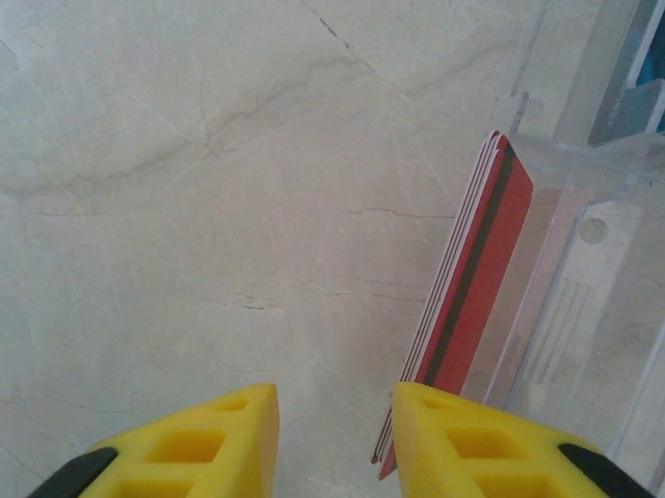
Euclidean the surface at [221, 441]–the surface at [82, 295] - 0.156 meters.
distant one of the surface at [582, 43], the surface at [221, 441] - The surface at [582, 43].
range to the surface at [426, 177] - 0.150 meters.
